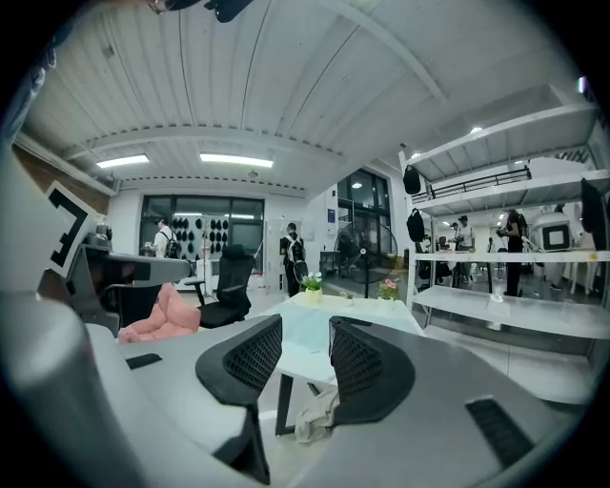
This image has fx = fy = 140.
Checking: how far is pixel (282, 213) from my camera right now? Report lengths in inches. 155 inches
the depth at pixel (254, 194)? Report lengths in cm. 371 centimeters
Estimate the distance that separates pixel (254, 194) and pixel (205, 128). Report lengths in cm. 225 centimeters
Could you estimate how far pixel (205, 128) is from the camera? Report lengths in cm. 148 centimeters
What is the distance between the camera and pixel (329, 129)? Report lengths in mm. 1822 millimeters
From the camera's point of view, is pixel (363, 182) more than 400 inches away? no
